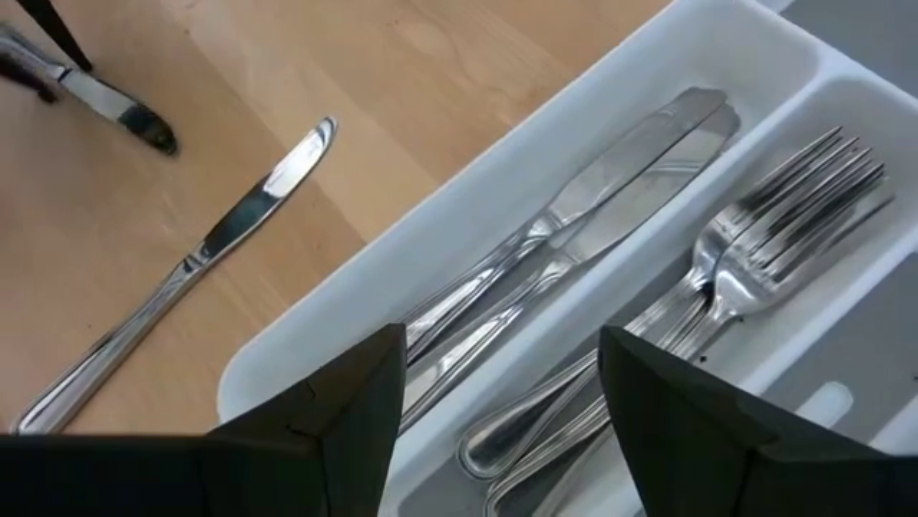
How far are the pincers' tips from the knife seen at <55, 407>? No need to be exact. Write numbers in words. twenty-three centimetres
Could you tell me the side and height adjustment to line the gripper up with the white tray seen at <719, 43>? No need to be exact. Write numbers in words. right: ten centimetres; up: seven centimetres
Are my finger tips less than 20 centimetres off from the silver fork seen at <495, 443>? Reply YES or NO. YES
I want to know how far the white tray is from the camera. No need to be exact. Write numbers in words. twenty centimetres
